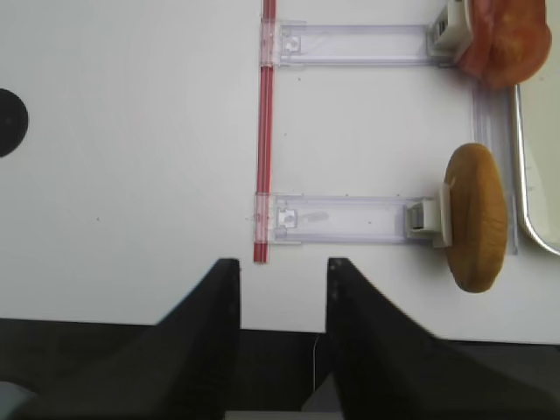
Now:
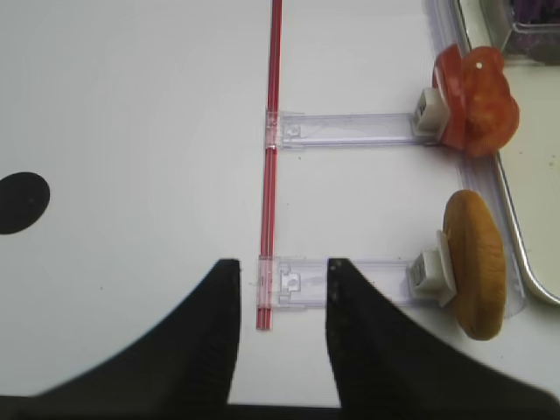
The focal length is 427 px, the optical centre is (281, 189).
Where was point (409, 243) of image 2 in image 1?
[409, 180]
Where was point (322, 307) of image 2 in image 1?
[318, 243]
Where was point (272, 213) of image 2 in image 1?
[269, 143]
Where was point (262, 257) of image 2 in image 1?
[258, 193]
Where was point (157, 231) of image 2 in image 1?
[148, 161]
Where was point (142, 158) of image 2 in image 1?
[124, 75]
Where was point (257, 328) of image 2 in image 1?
[254, 261]
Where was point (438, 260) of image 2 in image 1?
[438, 211]
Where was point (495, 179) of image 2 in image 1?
[509, 111]
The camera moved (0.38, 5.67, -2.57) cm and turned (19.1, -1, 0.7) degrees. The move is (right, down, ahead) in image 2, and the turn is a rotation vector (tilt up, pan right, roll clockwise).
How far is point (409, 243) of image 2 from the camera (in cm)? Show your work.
Same point in image 1: (409, 180)
Lens distortion: small
Without the rotation = (409, 180) rotated by (-19.1, 1, -0.7) degrees = (425, 325)
Disparity in y = 325 − 243 = 82 px
Pixels from centre = 325 − 189 = 136 px
Depth = (focal length × move down − pixels from centre × move ahead) / disparity = (427 × 5.67 − 136 × (-2.57)) / 82 = (2421.09 − (-349.52)) / 82 = 2770.61 / 82 = 33.8 cm
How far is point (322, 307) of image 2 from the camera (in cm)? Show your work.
Same point in image 1: (318, 243)
Lens distortion: small
Without the rotation = (318, 243) rotated by (-19.1, 1, -0.7) degrees = (332, 400)
Disparity in y = 400 − 307 = 93 px
Pixels from centre = 400 − 189 = 211 px
Depth = (focal length × move down − pixels from centre × move ahead) / disparity = (427 × 5.67 − 211 × (-2.57)) / 93 = (2421.09 − (-542.27)) / 93 = 2963.36 / 93 = 31.9 cm
